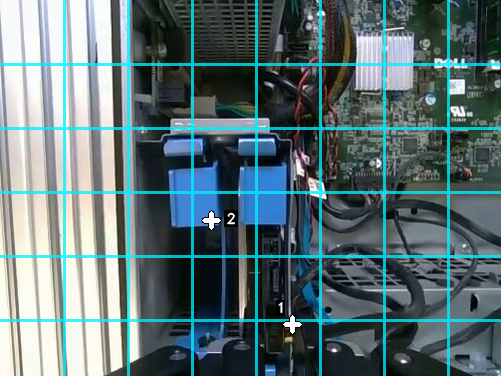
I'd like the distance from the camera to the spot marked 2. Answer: 17.7 centimetres.
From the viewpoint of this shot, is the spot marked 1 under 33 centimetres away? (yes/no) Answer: Yes.
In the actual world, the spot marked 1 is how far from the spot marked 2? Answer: 5.9 centimetres.
